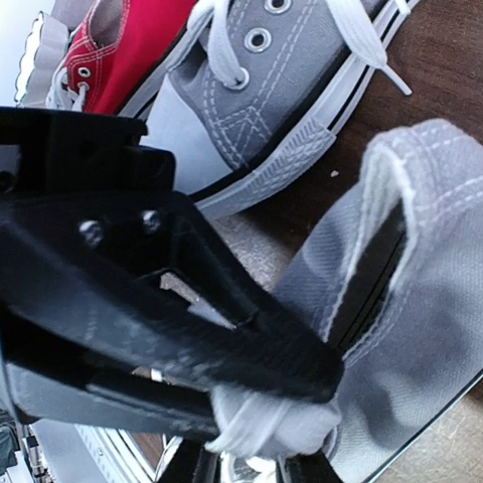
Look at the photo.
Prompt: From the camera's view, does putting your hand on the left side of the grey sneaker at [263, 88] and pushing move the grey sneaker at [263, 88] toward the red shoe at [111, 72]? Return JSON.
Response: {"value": "no"}

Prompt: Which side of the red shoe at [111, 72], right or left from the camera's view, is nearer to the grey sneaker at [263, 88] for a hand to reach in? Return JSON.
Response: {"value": "right"}

